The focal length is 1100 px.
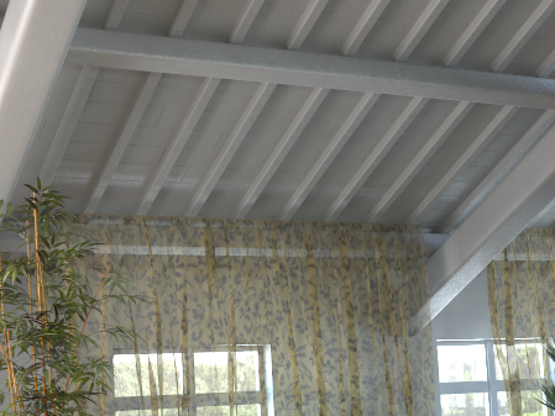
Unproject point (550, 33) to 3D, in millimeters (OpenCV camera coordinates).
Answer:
(1940, -1234, 8070)

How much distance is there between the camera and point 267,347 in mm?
13274

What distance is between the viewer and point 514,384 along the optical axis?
20.0m

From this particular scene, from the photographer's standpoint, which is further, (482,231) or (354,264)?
(354,264)

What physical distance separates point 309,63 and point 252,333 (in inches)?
236

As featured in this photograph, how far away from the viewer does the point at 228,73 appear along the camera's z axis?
7.03 m

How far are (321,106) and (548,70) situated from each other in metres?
1.72

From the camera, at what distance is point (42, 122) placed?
732 centimetres

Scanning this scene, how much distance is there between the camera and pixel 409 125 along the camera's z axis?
8527 mm

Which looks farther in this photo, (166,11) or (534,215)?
(534,215)

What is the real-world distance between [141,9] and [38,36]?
102cm

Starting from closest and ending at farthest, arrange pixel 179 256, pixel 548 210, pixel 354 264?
pixel 548 210
pixel 179 256
pixel 354 264

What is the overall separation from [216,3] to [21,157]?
5.04 ft

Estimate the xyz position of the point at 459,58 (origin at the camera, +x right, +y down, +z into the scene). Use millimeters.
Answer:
(1272, -1045, 7909)

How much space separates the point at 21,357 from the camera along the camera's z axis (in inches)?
335

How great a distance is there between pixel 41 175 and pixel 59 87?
89 centimetres

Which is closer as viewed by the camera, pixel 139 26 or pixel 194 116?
pixel 139 26

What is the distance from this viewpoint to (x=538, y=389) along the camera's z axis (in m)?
15.6

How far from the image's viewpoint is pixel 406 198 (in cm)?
941

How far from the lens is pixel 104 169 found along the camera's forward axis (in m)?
7.84

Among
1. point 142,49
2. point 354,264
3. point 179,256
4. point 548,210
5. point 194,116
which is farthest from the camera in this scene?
point 354,264

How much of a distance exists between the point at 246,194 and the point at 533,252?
763 centimetres

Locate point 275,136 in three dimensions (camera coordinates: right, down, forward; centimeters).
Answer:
(-2, -53, 817)
